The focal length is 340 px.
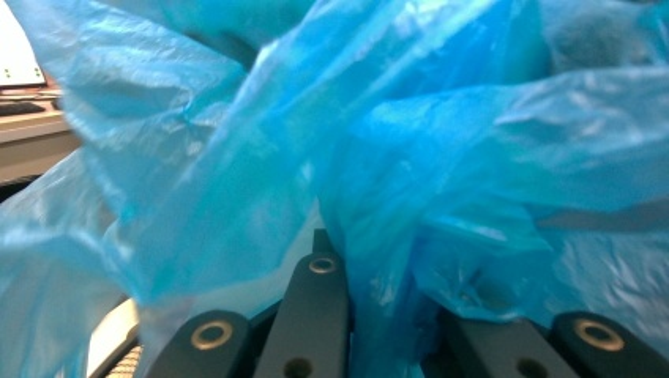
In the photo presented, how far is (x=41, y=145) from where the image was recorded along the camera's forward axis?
1308 mm

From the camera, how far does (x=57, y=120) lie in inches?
52.83

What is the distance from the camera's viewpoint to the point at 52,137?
1340mm

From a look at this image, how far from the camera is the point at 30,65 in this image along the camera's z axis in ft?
4.77
